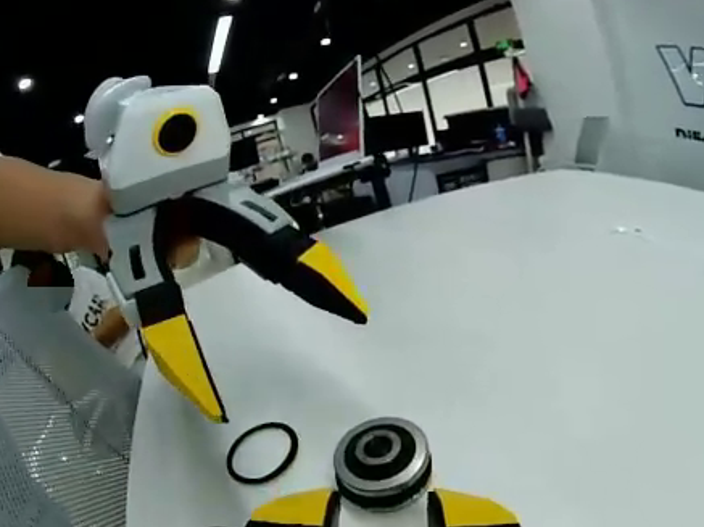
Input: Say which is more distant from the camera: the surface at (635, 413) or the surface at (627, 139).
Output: The surface at (627, 139) is more distant.
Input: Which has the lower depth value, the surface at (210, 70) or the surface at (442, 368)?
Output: The surface at (442, 368), it seems.
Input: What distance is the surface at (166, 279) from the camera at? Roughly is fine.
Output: I'd say 15 cm.
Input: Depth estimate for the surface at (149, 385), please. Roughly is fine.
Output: Looks like 26 cm.
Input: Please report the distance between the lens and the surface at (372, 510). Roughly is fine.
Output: I'd say 11 cm.
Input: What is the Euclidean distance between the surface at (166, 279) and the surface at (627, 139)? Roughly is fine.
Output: I'd say 219 cm.
